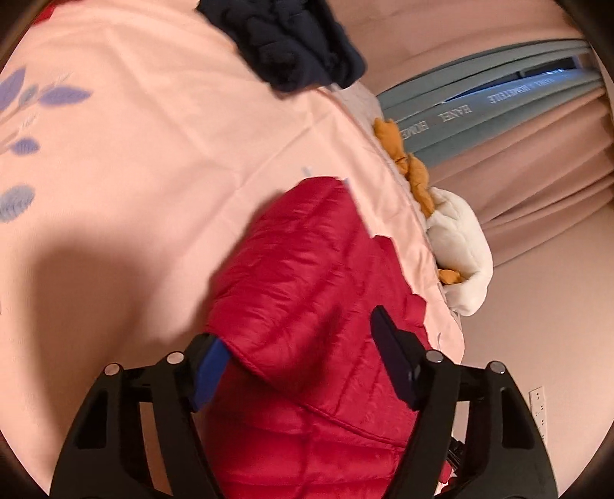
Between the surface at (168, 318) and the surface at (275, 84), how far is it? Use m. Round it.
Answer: Roughly 0.35 meters in a straight line.
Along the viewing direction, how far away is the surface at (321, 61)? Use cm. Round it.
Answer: 30 centimeters, roughly.
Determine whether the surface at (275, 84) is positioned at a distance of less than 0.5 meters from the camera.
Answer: Yes
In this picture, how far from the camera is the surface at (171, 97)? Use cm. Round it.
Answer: That's 15 centimeters.
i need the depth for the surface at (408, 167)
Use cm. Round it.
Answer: It's roughly 75 centimeters from the lens.
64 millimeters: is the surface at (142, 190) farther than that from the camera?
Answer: Yes
